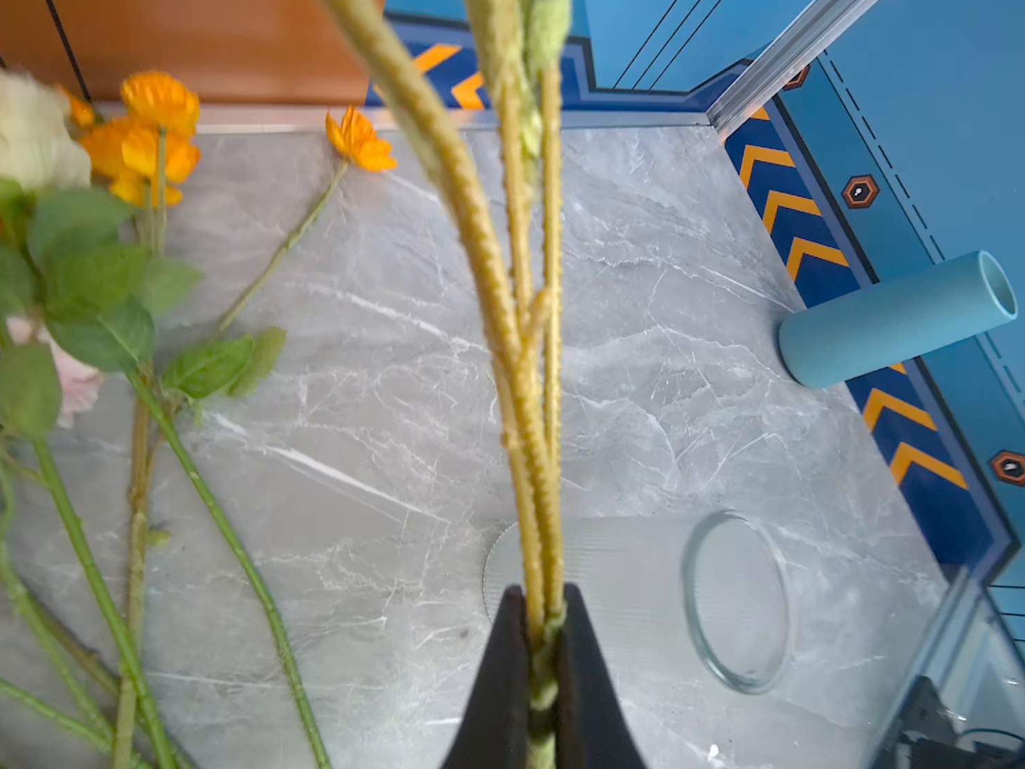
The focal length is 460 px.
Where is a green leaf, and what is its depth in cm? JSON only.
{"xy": [22, 384], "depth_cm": 21.9}
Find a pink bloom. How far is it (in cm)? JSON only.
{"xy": [82, 378], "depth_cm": 26.3}
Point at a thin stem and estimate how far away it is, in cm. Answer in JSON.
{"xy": [137, 378], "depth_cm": 27.3}
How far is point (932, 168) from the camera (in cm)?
59.9
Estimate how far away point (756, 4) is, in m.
0.586
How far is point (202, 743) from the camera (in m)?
0.249
